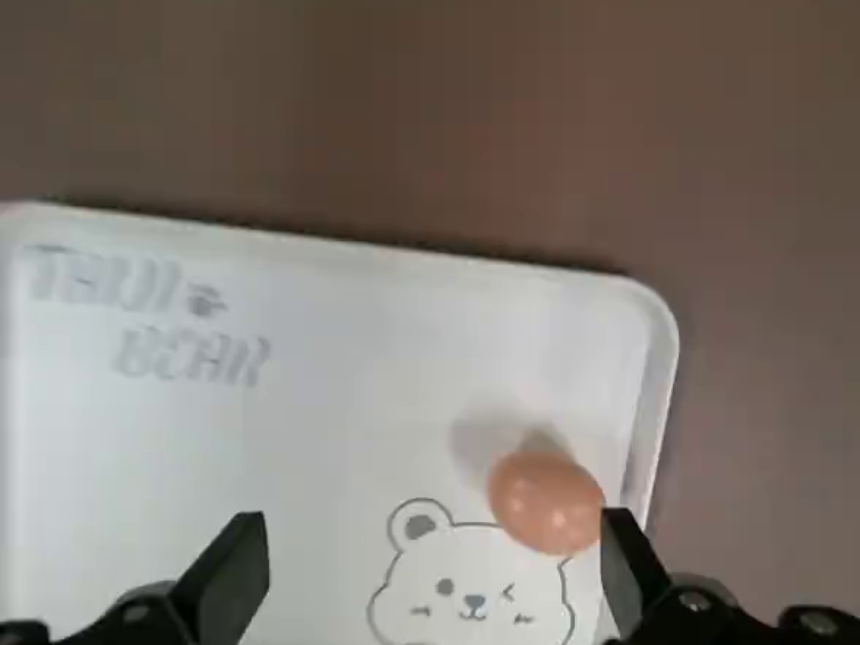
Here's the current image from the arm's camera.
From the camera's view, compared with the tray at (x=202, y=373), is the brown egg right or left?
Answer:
Right.
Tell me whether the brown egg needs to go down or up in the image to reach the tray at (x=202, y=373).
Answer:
Up.
